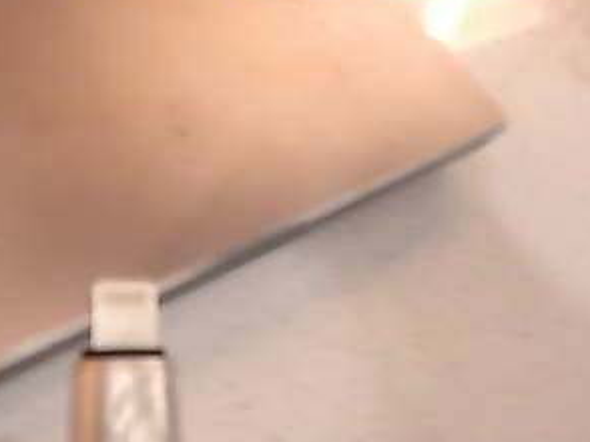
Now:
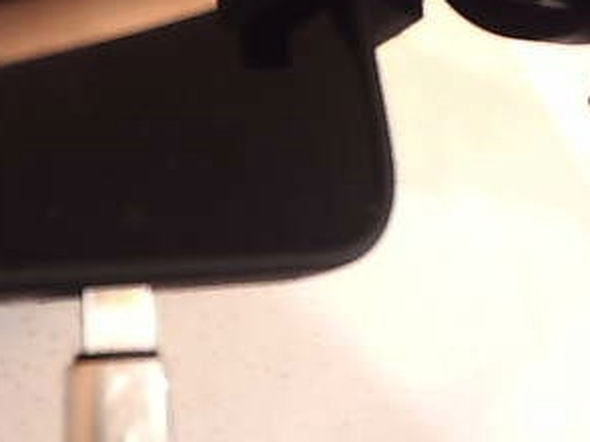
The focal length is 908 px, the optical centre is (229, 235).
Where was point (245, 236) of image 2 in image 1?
moved
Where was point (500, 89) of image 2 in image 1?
out of view
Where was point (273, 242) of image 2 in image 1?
moved
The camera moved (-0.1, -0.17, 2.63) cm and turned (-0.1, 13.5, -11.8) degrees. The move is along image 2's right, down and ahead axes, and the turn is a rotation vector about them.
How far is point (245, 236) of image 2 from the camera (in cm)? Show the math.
In image 1: it moved, so can't triangulate
Depth by eye ≈ 9.7 cm
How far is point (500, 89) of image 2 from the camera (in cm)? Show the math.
In image 1: out of view, so can't triangulate
Depth by eye ≈ 50.3 cm
